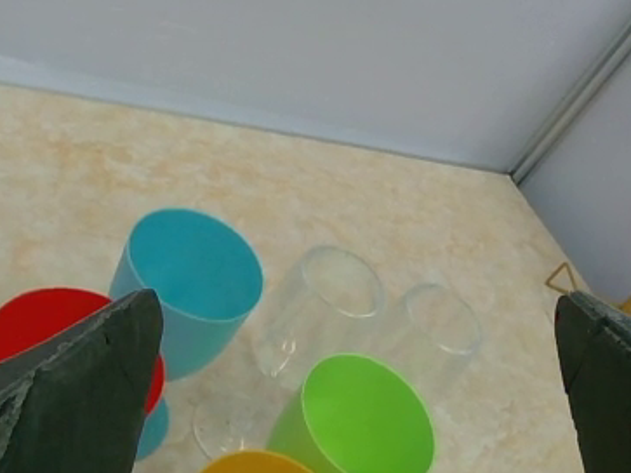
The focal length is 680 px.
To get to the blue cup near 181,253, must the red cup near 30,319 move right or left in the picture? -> Right.
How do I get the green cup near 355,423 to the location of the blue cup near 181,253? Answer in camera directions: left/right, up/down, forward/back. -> 10.9 centimeters left, 10.4 centimeters up, 1.1 centimeters forward.
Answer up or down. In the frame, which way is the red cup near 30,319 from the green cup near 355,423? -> Up.
